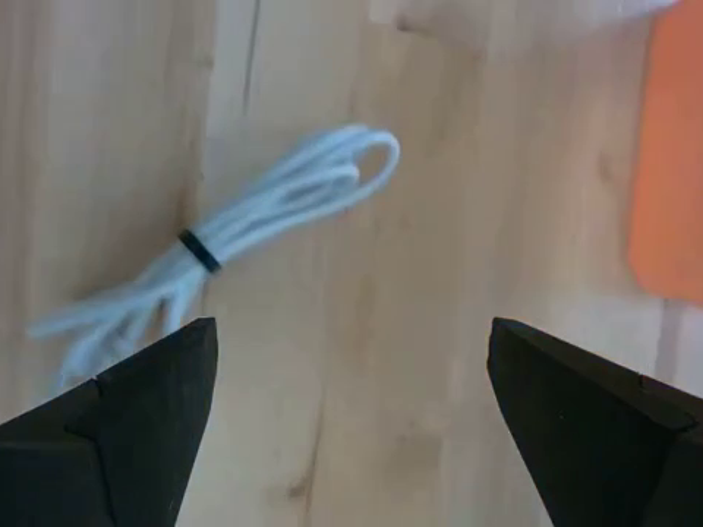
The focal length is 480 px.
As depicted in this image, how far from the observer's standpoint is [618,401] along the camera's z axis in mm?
71

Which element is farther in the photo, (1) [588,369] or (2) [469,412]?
(2) [469,412]

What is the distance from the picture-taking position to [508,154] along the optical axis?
168 millimetres

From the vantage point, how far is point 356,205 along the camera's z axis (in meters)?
0.15

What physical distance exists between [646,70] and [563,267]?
7.9cm

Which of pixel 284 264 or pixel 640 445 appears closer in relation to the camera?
pixel 640 445

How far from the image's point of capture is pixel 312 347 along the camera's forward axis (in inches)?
6.02

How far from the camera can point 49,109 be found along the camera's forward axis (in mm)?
127

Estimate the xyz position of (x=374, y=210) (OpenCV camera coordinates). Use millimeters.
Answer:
(7, -17, 155)

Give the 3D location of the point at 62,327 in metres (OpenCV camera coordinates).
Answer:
(-0.083, 0.018, 0.131)

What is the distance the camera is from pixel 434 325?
0.16 metres

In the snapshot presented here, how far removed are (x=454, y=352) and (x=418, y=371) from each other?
1.5cm

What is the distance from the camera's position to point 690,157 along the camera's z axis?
0.16 m

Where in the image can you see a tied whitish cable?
[220,242]

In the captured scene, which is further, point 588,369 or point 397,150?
point 397,150

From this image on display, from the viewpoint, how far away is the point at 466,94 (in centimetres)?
16.2

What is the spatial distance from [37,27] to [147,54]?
0.03 metres

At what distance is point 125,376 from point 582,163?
0.17 metres
